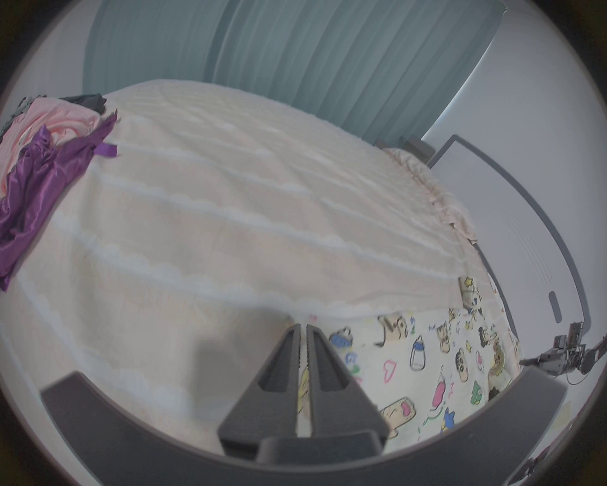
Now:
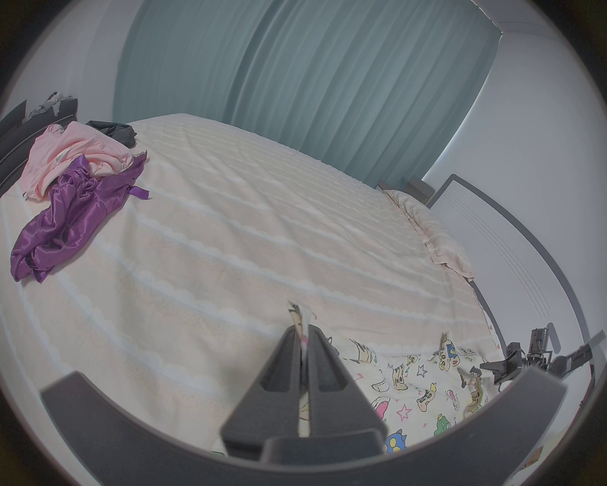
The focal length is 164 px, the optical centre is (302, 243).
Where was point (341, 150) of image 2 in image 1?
[336, 105]
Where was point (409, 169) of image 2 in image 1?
[409, 126]
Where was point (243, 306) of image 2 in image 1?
[258, 277]
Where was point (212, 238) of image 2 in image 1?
[202, 189]
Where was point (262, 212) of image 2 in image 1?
[264, 158]
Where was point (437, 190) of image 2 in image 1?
[438, 150]
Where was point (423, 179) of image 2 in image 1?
[423, 139]
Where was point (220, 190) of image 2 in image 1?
[208, 136]
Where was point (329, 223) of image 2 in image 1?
[342, 173]
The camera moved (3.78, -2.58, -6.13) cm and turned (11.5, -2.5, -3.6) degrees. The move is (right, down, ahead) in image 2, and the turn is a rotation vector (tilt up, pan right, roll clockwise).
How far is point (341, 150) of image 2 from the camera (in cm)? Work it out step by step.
Match in image 1: (336, 105)
Lens distortion: too large to triangulate
Estimated depth ≈ 118.9 cm
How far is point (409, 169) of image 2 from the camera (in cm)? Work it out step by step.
Match in image 1: (409, 126)
Lens distortion: too large to triangulate
Estimated depth ≈ 129.8 cm
